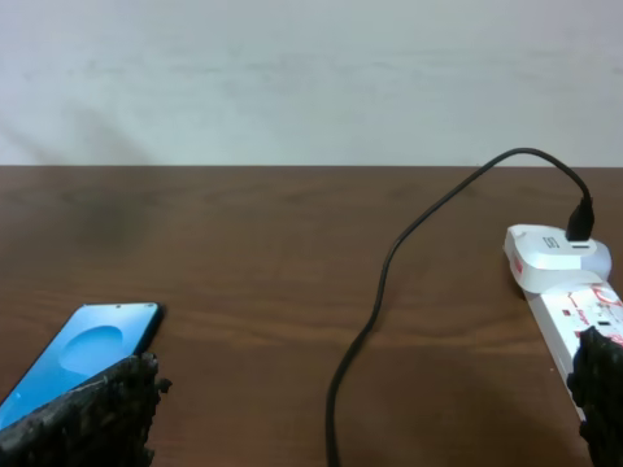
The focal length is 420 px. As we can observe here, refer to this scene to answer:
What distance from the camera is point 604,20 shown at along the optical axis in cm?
45.9

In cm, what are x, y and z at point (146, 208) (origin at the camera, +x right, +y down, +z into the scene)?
(-20.5, -3.2, 54.5)

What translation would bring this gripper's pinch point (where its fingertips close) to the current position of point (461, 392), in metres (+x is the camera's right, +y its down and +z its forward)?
(0.093, 0.073, 0.181)

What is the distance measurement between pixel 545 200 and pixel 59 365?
0.516 meters

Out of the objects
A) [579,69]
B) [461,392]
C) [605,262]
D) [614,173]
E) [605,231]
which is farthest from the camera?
[614,173]

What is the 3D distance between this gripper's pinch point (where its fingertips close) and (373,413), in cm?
19.7

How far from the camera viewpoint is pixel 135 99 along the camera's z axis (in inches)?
24.20

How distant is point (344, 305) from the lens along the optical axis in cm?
36.2

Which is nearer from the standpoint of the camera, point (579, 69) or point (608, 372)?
point (608, 372)

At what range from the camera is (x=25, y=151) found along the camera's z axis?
2.270 ft

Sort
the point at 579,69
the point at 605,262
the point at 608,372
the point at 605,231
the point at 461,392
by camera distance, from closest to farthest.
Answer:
the point at 608,372 < the point at 461,392 < the point at 605,262 < the point at 605,231 < the point at 579,69

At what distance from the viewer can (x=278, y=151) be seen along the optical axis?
24.34 inches

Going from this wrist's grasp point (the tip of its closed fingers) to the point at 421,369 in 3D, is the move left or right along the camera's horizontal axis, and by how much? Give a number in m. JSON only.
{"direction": "right", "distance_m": 0.071}

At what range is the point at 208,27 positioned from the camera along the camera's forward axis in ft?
1.792

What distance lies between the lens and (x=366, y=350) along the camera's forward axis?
315mm

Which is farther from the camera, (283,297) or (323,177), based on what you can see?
(323,177)

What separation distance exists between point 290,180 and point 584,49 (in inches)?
15.90

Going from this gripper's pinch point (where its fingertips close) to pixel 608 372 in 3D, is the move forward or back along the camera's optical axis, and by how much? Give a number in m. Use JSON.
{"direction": "back", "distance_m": 0.021}

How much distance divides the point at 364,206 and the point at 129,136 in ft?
1.240

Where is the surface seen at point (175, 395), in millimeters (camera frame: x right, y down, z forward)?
(-92, 111, 298)

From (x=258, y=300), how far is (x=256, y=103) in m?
0.319

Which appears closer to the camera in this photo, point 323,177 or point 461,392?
point 461,392

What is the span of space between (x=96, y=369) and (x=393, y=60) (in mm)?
460

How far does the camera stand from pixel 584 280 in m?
0.310

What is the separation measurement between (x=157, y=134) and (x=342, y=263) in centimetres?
38.2

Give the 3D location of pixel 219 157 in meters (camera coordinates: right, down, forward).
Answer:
(-0.134, -0.113, 0.640)

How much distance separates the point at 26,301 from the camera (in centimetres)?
40.3
